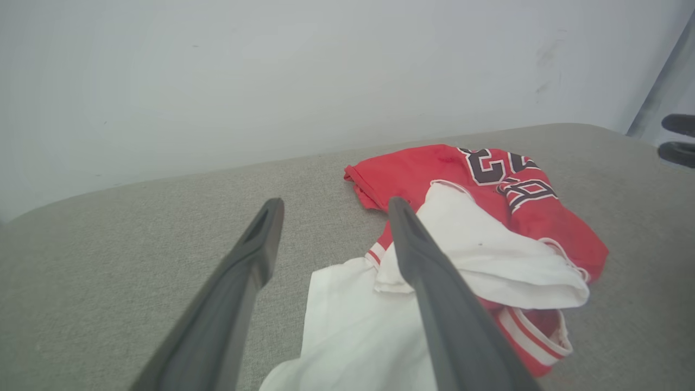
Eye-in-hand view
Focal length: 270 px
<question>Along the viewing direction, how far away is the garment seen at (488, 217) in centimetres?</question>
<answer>22.0 centimeters</answer>
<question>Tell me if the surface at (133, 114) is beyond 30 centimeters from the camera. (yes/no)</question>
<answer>Yes</answer>
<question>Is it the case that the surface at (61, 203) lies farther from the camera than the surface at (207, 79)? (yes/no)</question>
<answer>No</answer>
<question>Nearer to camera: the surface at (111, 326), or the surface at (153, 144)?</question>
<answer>The surface at (111, 326)</answer>
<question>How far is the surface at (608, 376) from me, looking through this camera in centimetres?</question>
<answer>16.5 centimeters</answer>
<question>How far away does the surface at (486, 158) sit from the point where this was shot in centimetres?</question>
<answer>29.4 centimeters</answer>
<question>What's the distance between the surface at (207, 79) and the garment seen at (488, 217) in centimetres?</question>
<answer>53.1 centimeters</answer>
